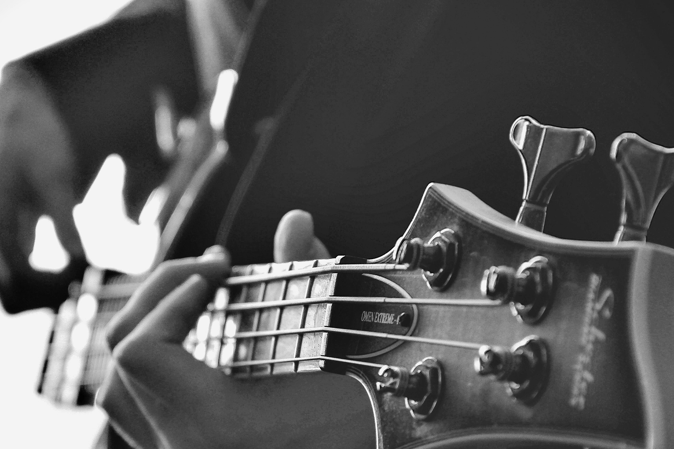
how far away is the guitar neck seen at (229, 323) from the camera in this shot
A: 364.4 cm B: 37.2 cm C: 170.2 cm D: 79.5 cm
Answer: D
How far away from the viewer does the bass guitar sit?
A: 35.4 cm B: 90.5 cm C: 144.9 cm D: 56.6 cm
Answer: D
